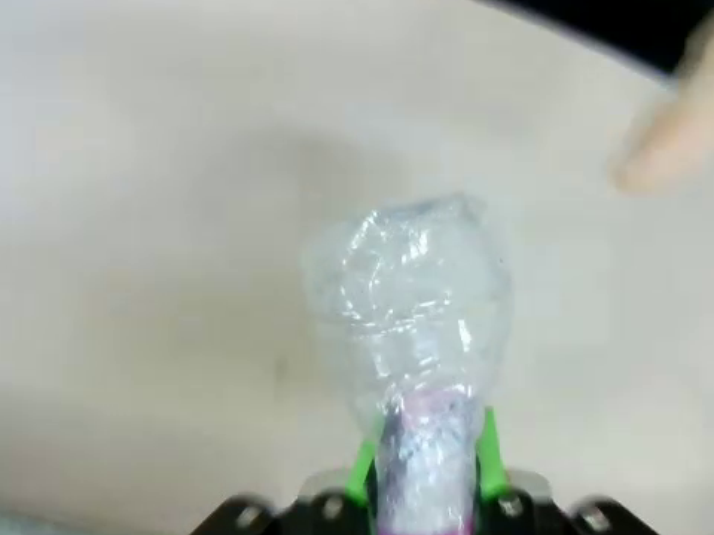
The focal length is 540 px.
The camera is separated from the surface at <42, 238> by 201 millimeters.
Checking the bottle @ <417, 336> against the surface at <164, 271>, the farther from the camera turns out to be the surface at <164, 271>.
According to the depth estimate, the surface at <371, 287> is 125 millimeters from the camera.
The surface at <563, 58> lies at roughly 219 millimeters from the camera.
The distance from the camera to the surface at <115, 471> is 228 millimeters.
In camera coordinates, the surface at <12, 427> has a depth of 215 millimeters.
